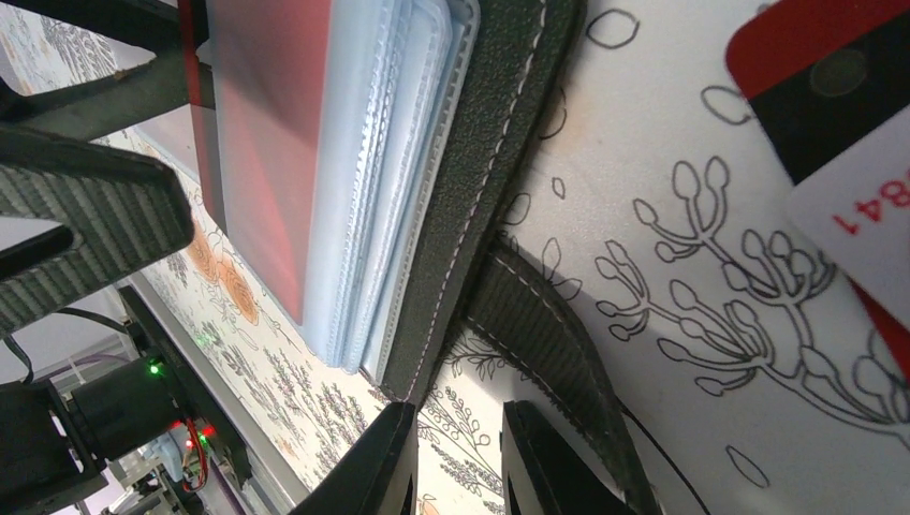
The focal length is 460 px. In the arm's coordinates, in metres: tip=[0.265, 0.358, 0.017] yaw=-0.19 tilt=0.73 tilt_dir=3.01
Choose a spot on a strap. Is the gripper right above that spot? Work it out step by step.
Strap: pixel (516, 313)
Where the gripper would land: (490, 404)
Offset right in the image ~ 0.009 m
Offset up in the image ~ 0.029 m
Image right, in the arm's axes = (cos(yaw), sin(yaw)) = (cos(-0.19), sin(-0.19)) = (0.982, -0.189)
Image up, in the arm's axes = (-sin(yaw), cos(yaw)) = (0.189, 0.982)
Move = offset right * image right + offset up * image up = 0.009 * (0.982, -0.189) + 0.029 * (0.189, 0.982) = (0.014, 0.027) m
Goal = tip + move = (0.265, 0.358) + (0.014, 0.027) = (0.279, 0.385) m
Length of the move = sqrt(0.014**2 + 0.027**2) = 0.030 m
Lined up (within 0.02 m)? 0.030 >= 0.02, so no
